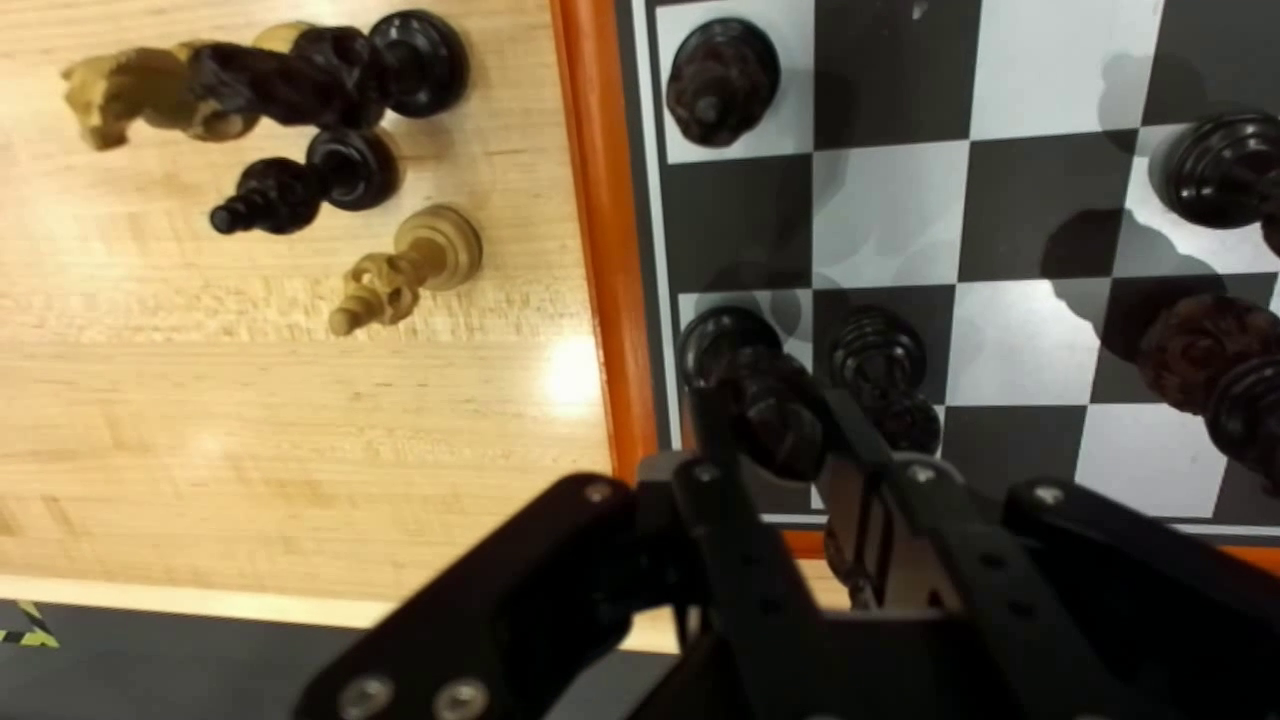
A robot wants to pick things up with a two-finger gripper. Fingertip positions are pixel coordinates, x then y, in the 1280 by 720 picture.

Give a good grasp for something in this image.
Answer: [[386, 217], [400, 333]]

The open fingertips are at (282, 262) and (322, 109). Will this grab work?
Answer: Yes

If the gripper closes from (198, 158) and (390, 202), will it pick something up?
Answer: Yes

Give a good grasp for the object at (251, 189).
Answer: [[278, 125], [312, 249]]

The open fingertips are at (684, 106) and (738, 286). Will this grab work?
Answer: No

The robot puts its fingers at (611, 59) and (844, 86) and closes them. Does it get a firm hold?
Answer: Yes

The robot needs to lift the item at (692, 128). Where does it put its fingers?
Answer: [[651, 14], [791, 160]]

